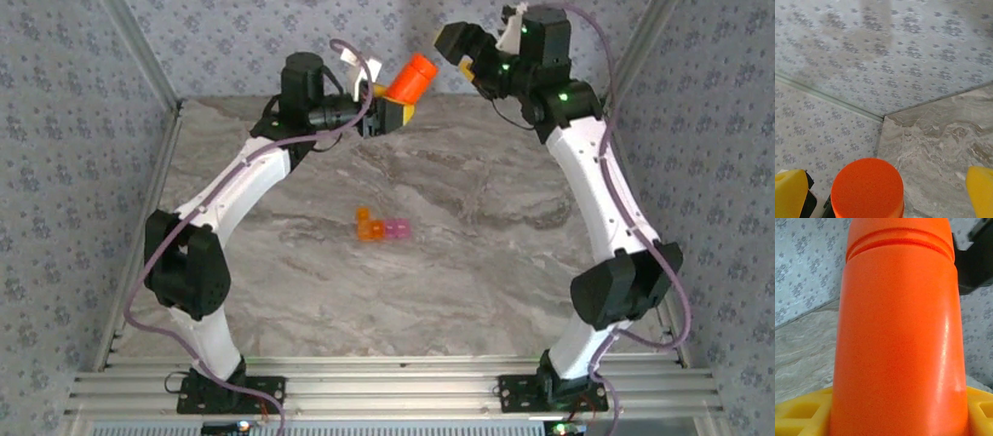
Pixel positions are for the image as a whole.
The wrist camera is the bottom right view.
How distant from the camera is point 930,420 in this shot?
4.9cm

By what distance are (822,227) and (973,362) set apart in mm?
708

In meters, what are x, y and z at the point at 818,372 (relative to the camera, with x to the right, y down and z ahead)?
(-0.167, 0.115, 0.465)

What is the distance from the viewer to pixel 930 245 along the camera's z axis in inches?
2.37

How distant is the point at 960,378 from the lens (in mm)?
58

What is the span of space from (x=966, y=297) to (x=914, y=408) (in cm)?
64.1

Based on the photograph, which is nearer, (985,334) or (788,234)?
(788,234)

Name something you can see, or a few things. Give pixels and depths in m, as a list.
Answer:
- orange bottle (894, 345): 0.053 m

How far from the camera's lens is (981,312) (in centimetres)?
60.9

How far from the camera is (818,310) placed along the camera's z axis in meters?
0.656

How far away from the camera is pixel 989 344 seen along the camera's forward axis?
648 mm

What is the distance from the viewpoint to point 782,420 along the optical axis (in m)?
0.059

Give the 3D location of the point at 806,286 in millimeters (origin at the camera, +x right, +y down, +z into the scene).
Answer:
(-237, -124, 563)

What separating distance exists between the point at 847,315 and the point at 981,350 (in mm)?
730

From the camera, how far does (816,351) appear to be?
51.3 centimetres

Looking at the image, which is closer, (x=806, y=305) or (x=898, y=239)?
(x=898, y=239)

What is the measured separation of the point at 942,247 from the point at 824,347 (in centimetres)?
51.7

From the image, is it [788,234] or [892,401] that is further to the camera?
[788,234]
